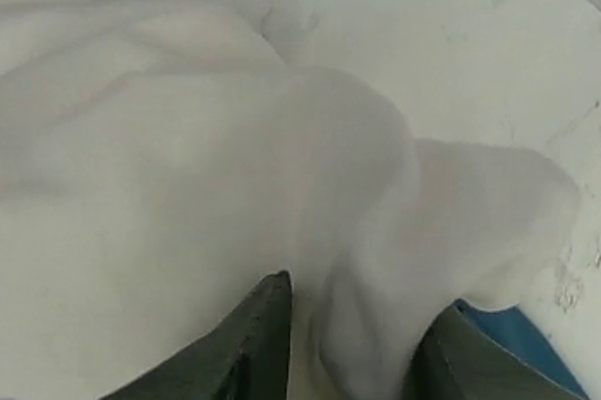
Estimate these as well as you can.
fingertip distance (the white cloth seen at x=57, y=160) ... 9 cm
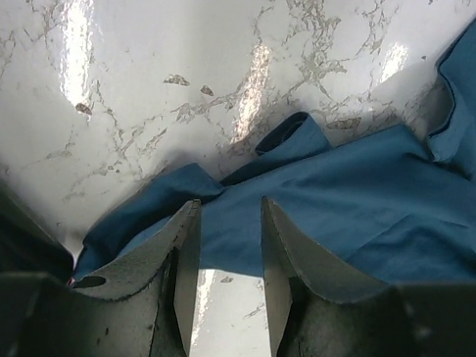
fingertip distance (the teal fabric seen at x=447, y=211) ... 20 cm
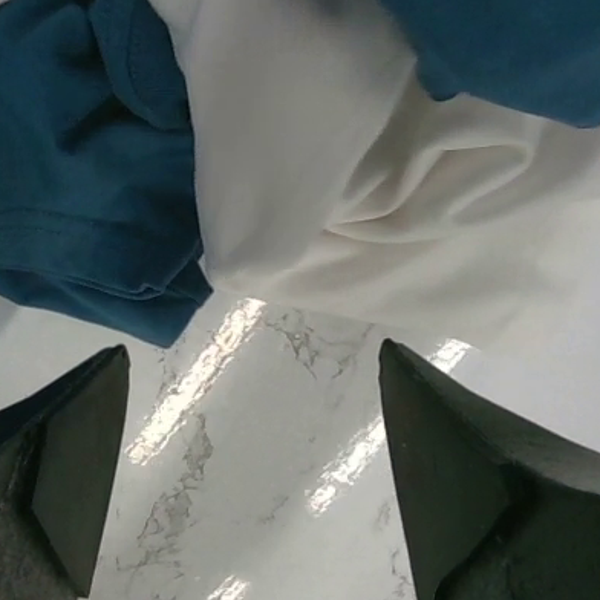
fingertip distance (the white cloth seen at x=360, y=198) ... 7 cm
